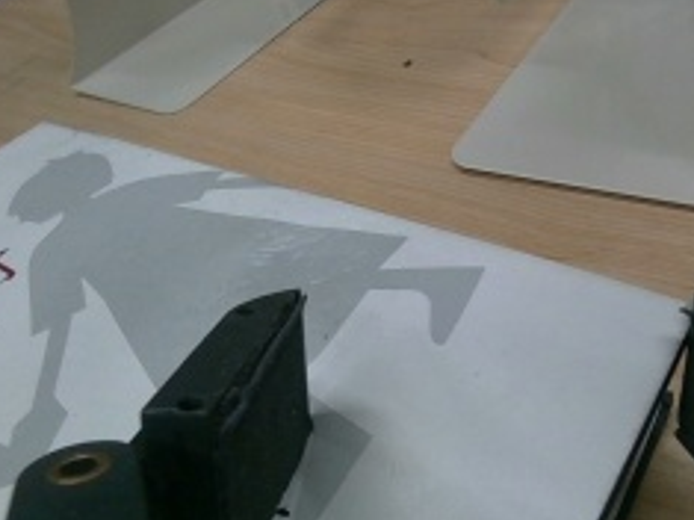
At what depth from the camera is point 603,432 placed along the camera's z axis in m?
0.08

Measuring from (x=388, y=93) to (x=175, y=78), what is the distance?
0.12 m

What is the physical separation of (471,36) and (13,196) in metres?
0.17

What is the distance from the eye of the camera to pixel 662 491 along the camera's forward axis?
0.11 m

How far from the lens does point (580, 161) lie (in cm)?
18.4

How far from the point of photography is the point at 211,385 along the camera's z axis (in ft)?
0.24

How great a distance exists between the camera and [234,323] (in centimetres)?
9.0

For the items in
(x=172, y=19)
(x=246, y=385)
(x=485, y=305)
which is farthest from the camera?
(x=172, y=19)

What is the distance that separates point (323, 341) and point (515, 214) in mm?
95

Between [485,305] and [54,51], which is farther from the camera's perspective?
[54,51]

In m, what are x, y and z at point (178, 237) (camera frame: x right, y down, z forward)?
(-0.037, -0.005, 0.152)

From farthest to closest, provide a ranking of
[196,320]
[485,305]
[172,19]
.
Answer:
[172,19] → [196,320] → [485,305]

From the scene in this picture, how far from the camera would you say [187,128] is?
285 mm

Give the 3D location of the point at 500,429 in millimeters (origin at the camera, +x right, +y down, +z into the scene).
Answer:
(21, 23, 85)

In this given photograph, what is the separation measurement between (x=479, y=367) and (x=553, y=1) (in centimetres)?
22.0

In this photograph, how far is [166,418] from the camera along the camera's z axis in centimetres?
6.8

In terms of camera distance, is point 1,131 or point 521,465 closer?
point 521,465

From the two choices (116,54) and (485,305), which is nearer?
(485,305)

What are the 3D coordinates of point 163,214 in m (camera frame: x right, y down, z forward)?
(-0.043, -0.011, 0.164)

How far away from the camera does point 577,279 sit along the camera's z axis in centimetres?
9.8

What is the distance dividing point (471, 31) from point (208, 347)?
0.732ft

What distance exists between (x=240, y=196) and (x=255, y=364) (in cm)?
8.6

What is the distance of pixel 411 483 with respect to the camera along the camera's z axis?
0.09 meters
